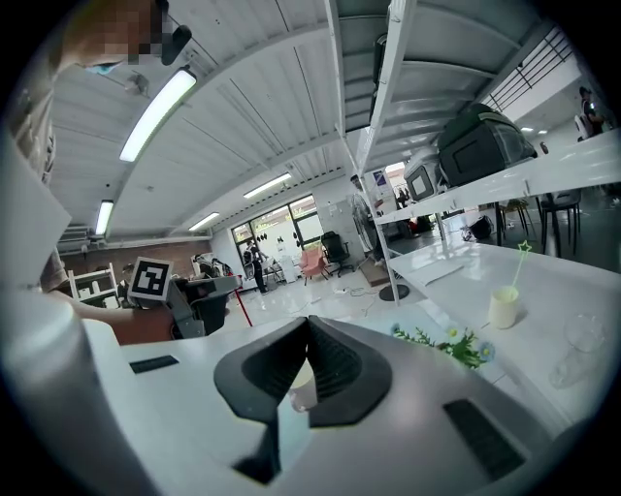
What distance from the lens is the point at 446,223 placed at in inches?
128.51

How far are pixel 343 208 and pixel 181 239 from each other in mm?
4962

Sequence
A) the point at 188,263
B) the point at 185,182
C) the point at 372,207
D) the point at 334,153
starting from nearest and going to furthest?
the point at 372,207
the point at 185,182
the point at 334,153
the point at 188,263

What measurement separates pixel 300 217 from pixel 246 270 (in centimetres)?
226.4

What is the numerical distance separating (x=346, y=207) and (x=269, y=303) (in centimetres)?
313.4

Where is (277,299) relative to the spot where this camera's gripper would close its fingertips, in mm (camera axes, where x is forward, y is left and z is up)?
(3094, 765, -1189)

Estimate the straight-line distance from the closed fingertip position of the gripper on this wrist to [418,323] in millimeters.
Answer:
508

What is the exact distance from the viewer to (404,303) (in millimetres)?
1508

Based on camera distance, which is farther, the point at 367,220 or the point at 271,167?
the point at 271,167

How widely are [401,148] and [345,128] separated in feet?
1.763

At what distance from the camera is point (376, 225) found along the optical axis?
3.906ft

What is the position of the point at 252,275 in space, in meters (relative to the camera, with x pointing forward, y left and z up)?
(4.074, 1.693, -0.874)

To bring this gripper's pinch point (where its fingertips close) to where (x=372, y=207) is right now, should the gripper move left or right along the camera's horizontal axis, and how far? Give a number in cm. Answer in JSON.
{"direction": "right", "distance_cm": 53.0}

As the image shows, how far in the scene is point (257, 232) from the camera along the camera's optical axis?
4583 millimetres

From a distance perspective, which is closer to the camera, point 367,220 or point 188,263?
point 367,220

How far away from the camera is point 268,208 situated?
14.631ft

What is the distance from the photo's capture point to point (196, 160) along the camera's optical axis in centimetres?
185.1

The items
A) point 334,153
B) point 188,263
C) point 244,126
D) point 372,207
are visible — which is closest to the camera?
point 372,207

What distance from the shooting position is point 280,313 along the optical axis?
246.9 centimetres

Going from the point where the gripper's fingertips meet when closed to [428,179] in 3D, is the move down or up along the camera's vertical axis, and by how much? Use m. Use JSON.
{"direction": "up", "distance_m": 0.355}

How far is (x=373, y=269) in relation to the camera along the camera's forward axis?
2.800 m

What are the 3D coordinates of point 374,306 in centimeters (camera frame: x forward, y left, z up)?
(173.2, -81.9, -78.9)

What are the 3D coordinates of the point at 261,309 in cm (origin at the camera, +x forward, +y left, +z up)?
(289.4, 104.8, -136.1)

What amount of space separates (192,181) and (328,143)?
2.765 metres

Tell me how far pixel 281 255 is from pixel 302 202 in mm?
1743

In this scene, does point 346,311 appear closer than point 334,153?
Yes

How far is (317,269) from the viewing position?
3.551m
